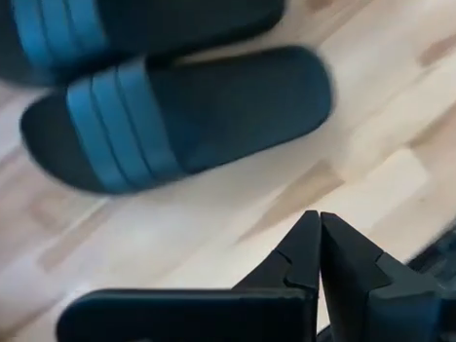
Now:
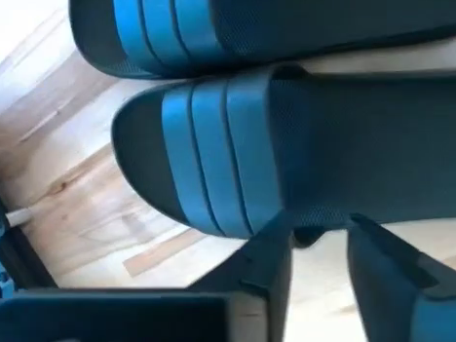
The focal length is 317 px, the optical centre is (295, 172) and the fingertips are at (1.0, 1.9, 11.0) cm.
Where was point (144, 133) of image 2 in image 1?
[52, 126]
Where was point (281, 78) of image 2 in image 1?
[154, 66]
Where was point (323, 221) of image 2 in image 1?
[203, 162]
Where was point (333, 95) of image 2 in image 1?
[191, 74]
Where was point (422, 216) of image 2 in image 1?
[262, 146]
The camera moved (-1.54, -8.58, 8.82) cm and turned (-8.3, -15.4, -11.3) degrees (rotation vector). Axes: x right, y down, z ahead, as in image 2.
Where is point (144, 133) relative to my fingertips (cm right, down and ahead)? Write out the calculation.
Match in image 1: (52, 126)
Lens distortion: small
Without the rotation = (52, 126) rotated by (8.3, 15.4, 11.3) degrees = (176, 53)
Disparity in y = 53 - 133 = -80 px
Pixels from centre = 53 - 172 = -119 px
Depth = (focal length * move down - pixels from centre * move ahead) / disparity = (317 * (-8.58) - (-119) * 8.82) / (-80) = (-2719.86 - (-1049.58)) / (-80) = -1670.28 / (-80) = 20.9 cm
Right of the camera = (x - centre x) * depth / focal length = (144 - 295) * 20.9 / 317 = -10.0 cm
Down from the camera = (y - centre y) * depth / focal length = (133 - 172) * 20.9 / 317 = -2.6 cm
Offset = (right, down, depth) - fingertips = (-10.0, -2.6, 20.9) - (1.0, 1.9, 11.0) = (-11.0, -4.5, 9.9) cm
Would closing now pinch that exact spot? no
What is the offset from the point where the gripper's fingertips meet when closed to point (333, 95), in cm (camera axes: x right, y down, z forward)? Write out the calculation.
Match in image 1: (191, 74)
Lens distortion: small
Without the rotation = (191, 74) rotated by (8.3, 15.4, 11.3) degrees = (302, 16)
Disparity in y = 16 - 95 = -79 px
Pixels from centre = 16 - 172 = -156 px
Depth = (focal length * move down - pixels from centre * move ahead) / disparity = (317 * (-8.58) - (-156) * 8.82) / (-79) = (-2719.86 - (-1375.92)) / (-79) = -1343.94 / (-79) = 17.0 cm
Right of the camera = (x - centre x) * depth / focal length = (333 - 295) * 17.0 / 317 = 2.0 cm
Down from the camera = (y - centre y) * depth / focal length = (95 - 172) * 17.0 / 317 = -4.1 cm
Offset = (right, down, depth) - fingertips = (2.0, -4.1, 17.0) - (1.0, 1.9, 11.0) = (1.0, -6.0, 6.0) cm
Would closing now pinch that exact spot? no
